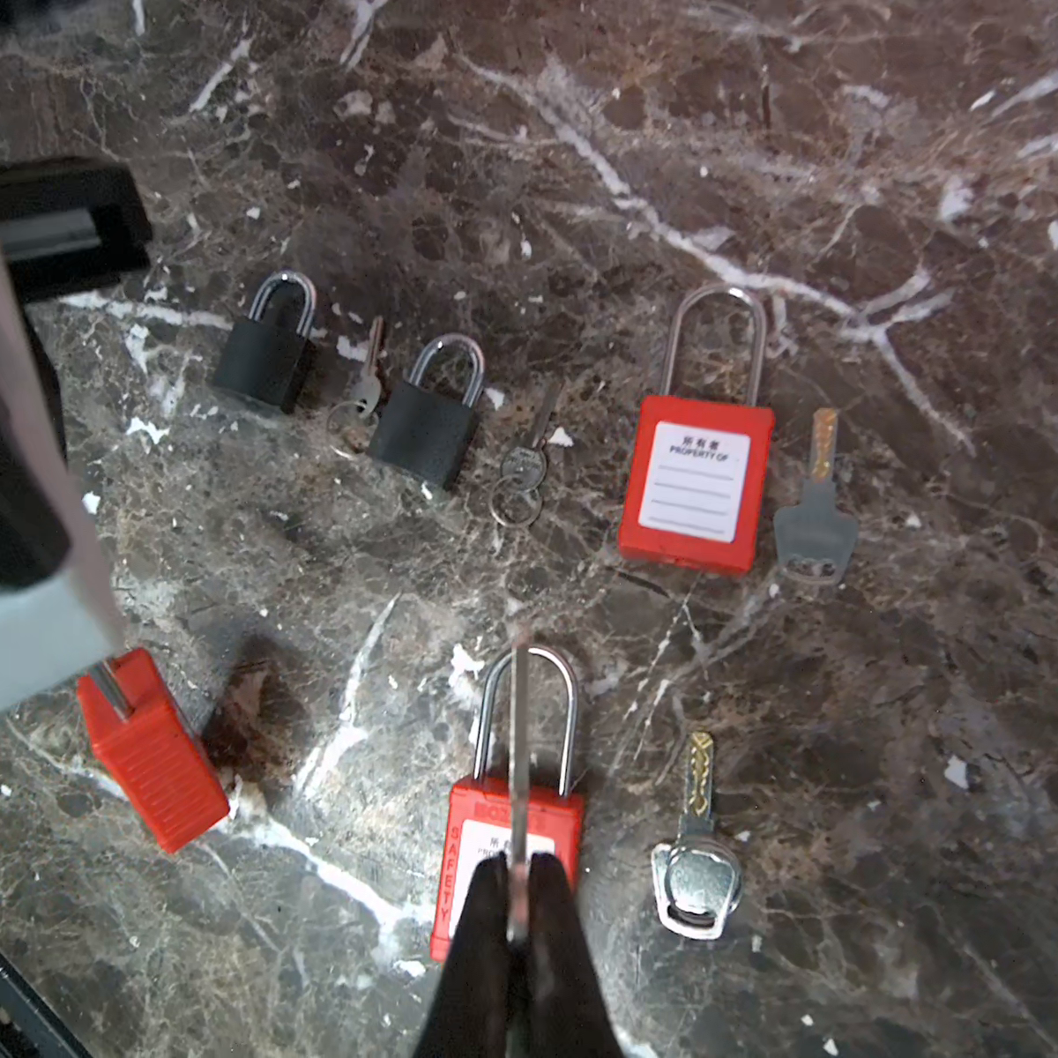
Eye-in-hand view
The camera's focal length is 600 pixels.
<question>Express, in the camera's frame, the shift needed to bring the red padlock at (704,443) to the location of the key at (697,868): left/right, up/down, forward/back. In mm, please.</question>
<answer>left 2 mm, down 118 mm, back 1 mm</answer>
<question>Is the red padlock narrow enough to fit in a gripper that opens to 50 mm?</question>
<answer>yes</answer>
